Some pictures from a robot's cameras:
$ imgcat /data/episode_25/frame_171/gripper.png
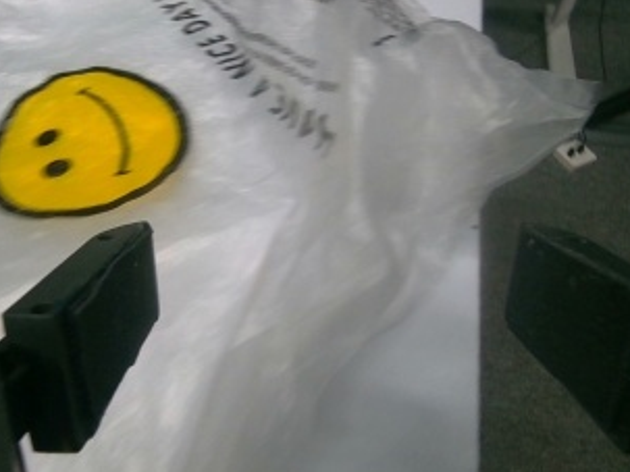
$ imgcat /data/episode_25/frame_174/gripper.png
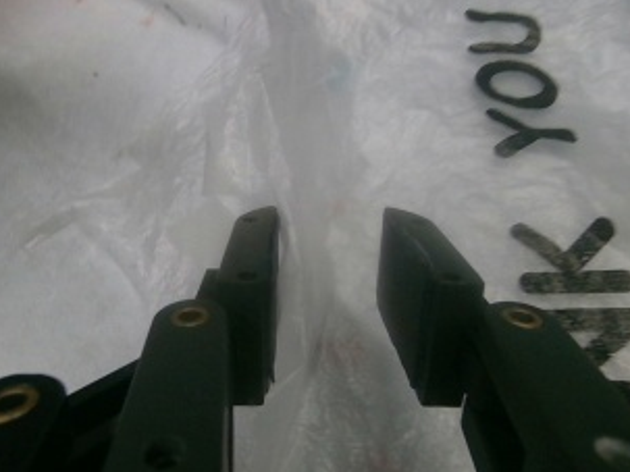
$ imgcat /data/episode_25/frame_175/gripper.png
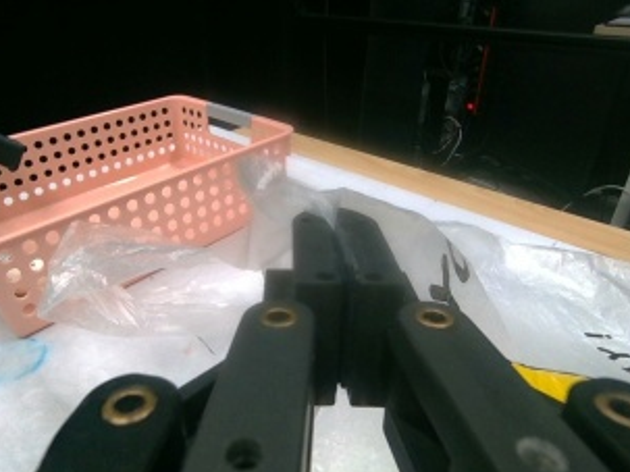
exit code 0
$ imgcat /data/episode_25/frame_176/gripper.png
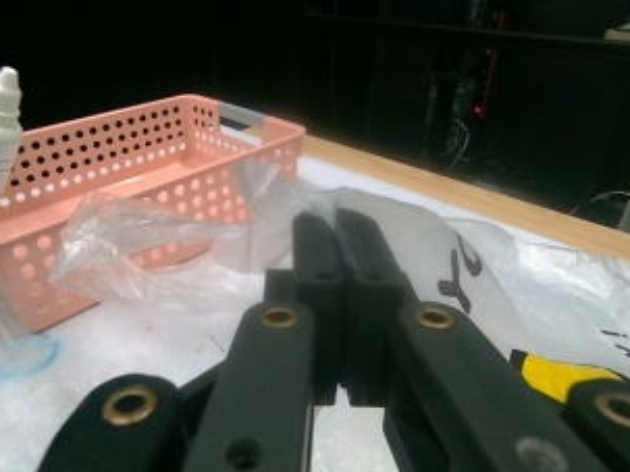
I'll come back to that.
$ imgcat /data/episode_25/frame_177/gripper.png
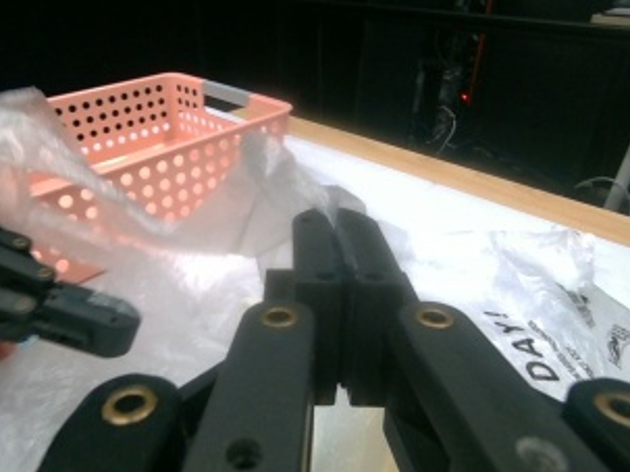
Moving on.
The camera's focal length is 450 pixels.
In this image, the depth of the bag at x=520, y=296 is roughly 30.0 cm.
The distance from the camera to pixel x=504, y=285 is 30.8 cm.
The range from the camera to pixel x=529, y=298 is 29.8 cm.
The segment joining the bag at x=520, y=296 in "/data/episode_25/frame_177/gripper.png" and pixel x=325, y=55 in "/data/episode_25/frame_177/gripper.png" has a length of 130.1 cm.
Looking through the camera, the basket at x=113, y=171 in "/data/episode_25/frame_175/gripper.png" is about 51.6 cm away.
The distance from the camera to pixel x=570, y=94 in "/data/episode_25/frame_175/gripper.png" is 158.1 cm.
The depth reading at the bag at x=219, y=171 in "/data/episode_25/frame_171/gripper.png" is 17.3 cm.
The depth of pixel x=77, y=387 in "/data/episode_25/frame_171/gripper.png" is 6.4 cm.
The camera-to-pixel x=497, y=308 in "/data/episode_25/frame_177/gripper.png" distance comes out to 29.5 cm.
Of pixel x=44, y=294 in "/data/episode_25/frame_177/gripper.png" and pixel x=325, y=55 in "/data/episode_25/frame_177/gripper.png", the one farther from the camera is pixel x=325, y=55 in "/data/episode_25/frame_177/gripper.png".
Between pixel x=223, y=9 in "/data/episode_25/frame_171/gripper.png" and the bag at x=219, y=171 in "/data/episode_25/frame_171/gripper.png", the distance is 12.6 cm.
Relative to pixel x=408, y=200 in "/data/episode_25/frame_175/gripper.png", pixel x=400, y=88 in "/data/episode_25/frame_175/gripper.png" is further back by 108.8 cm.
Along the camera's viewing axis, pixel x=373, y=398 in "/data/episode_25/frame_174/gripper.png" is 10.9 cm out.
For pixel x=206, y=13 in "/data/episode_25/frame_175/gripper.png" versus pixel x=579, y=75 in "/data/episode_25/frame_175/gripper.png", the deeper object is pixel x=579, y=75 in "/data/episode_25/frame_175/gripper.png".
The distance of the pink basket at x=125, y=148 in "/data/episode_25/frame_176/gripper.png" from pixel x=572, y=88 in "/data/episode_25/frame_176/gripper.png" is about 159.0 cm.
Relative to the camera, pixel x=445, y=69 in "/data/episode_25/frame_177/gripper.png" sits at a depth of 189.6 cm.
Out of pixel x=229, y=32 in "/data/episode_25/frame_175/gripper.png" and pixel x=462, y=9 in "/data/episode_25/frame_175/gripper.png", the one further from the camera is pixel x=462, y=9 in "/data/episode_25/frame_175/gripper.png".
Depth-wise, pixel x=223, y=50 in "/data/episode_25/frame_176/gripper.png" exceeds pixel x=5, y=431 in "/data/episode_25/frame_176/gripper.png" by 114.5 cm.
